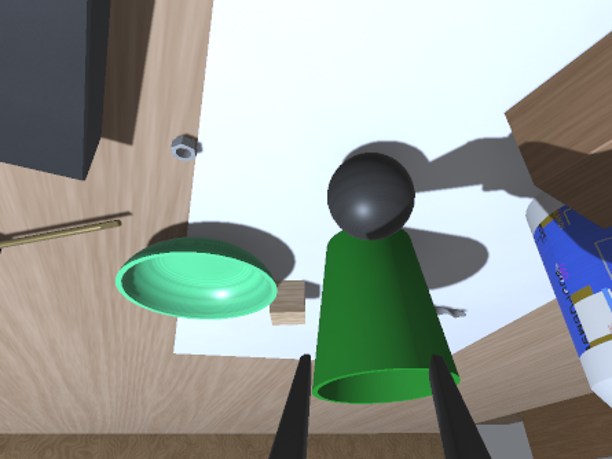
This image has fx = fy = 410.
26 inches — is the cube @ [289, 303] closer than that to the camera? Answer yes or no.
Yes
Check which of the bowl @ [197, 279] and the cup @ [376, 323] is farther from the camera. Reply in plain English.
Of the bowl @ [197, 279] and the cup @ [376, 323], the more distant from the viewpoint is the bowl.
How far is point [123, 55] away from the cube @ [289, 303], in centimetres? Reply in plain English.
The Euclidean distance from point [123, 55] to the cube @ [289, 303] measures 18.6 centimetres.
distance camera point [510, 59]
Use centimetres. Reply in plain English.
The camera sees point [510, 59] at a depth of 15.1 centimetres.
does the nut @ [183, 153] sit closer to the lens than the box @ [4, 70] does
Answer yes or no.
No
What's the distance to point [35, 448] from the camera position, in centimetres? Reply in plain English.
Point [35, 448] lies at roughly 78.2 centimetres from the camera.
